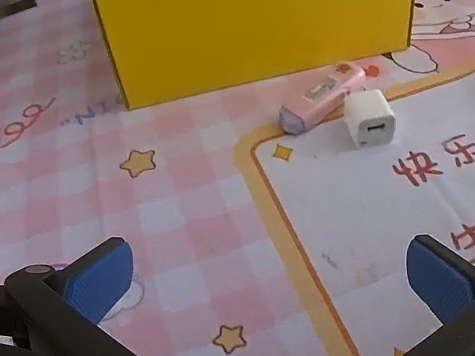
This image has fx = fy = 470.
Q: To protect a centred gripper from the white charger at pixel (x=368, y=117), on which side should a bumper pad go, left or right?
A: right
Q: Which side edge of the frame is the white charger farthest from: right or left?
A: left
